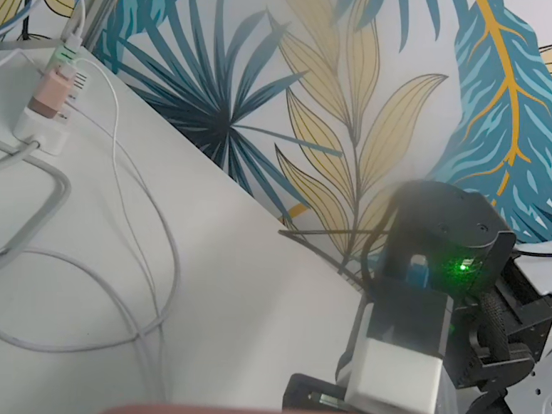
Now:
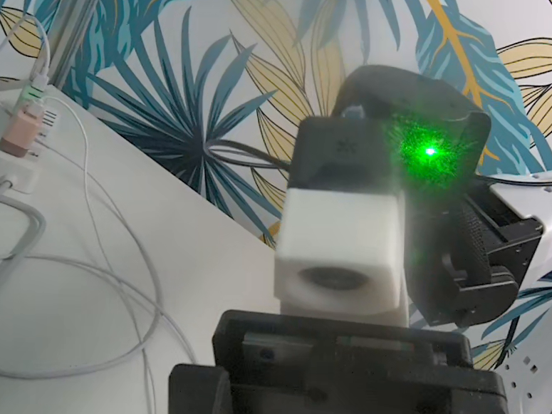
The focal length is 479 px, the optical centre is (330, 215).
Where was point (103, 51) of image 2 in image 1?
[136, 16]
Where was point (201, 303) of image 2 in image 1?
[218, 285]
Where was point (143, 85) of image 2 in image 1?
[174, 55]
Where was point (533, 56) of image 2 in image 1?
out of view
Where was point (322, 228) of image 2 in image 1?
moved
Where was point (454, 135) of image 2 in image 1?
moved
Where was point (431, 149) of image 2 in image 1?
moved
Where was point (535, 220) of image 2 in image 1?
moved
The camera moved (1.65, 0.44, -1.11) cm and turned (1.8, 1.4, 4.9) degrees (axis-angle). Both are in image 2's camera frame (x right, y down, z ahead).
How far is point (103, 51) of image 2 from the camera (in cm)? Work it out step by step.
Match in image 1: (136, 16)
Lens distortion: small, but non-square pixels can throw off triangulation
Depth by eye ≈ 78.7 cm
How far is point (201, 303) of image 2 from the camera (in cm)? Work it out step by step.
Match in image 1: (218, 285)
Lens distortion: small
Corrected for the turn = (218, 285) rotated by (-1.8, -1.4, -4.9) degrees = (212, 311)
Shift in x = 212 − 201 = 11 px
Pixels from centre = 212 − 330 = -118 px
Depth = (focal length × move right − pixels from centre × move ahead) ÷ shift = (479 × 1.65 − (-118) × (-1.11)) ÷ 11 = (790.35 − 130.98) ÷ 11 = 659.37 ÷ 11 = 59.9 cm
